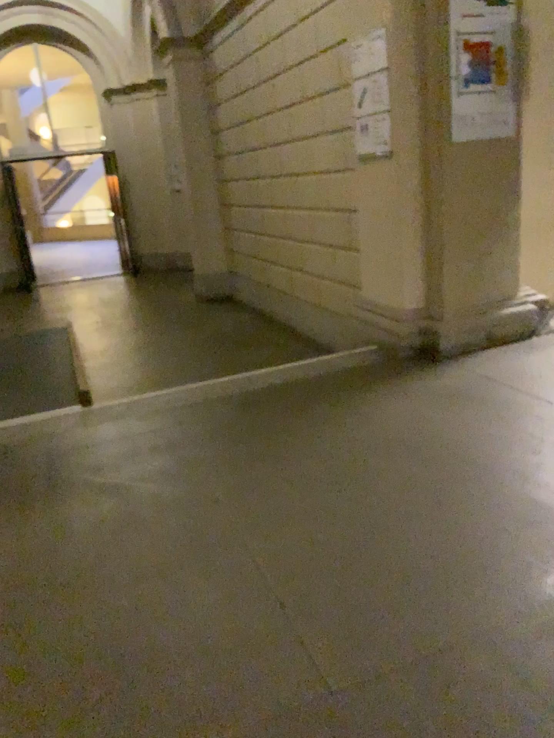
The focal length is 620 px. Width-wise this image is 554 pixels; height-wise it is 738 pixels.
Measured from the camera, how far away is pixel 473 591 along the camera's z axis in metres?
1.69

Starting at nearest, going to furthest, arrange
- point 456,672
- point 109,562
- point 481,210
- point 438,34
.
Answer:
point 456,672
point 109,562
point 438,34
point 481,210

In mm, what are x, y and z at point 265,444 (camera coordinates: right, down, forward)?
(-45, 368, 2744)

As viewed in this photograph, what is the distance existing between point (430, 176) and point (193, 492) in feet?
7.53

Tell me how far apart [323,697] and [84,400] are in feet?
9.04

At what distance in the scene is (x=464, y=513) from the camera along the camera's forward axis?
2.06m

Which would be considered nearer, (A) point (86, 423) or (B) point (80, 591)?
(B) point (80, 591)

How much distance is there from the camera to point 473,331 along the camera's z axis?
3723 mm

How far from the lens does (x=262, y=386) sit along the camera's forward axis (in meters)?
3.44

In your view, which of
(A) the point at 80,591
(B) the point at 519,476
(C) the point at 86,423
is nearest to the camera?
(A) the point at 80,591

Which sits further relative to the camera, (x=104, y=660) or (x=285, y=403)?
(x=285, y=403)

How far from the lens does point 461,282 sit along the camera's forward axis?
12.1 ft

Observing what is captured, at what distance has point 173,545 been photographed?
2053 mm

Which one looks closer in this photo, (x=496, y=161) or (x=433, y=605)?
(x=433, y=605)

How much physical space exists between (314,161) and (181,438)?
2901mm

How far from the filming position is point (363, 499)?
221cm

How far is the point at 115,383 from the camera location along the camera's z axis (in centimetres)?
420

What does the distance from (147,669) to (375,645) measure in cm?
57

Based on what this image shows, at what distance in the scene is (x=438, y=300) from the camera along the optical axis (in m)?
3.69

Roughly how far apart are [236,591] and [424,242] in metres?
2.52

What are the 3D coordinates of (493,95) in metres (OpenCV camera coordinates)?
(1.21, -1.47, 3.43)

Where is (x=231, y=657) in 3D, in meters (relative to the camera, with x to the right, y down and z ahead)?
(-0.11, 0.74, 1.55)

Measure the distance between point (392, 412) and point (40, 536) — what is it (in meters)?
1.61
